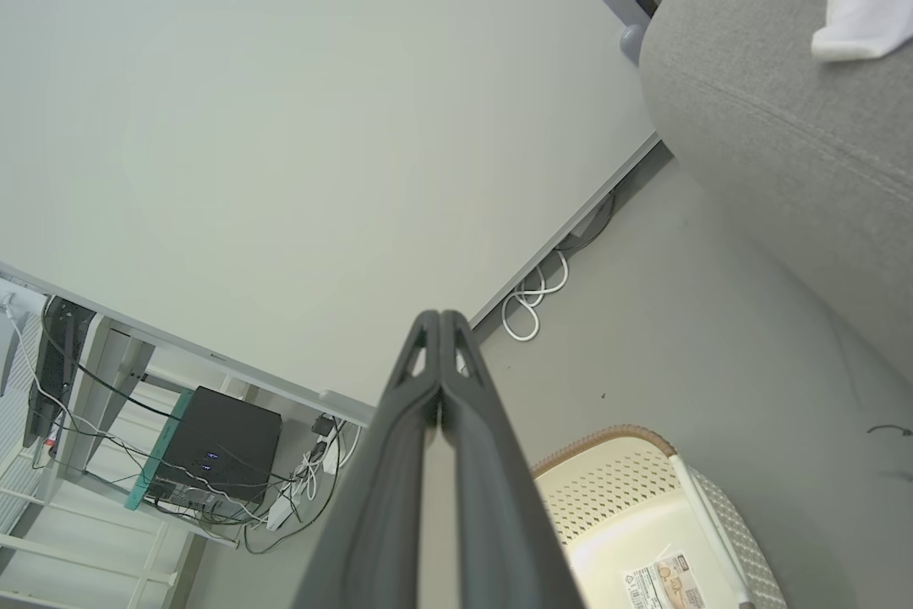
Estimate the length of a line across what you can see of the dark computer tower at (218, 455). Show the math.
Actual span: about 55.0 cm
Edges: (199, 509), (238, 399)
Span in the image = sqrt((238 - 199)^2 + (509 - 399)^2) = 117 px
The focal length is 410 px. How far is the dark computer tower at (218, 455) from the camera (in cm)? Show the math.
Depth = focal length * actual span / span in the image = 410 * 55.0 / 117 = 192.7 cm
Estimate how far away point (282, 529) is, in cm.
151.7
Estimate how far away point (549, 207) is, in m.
0.770
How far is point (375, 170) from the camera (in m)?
0.704
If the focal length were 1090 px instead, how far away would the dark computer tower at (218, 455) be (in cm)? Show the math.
Depth = focal length * actual span / span in the image = 1090 * 55.0 / 117 = 512.4 cm
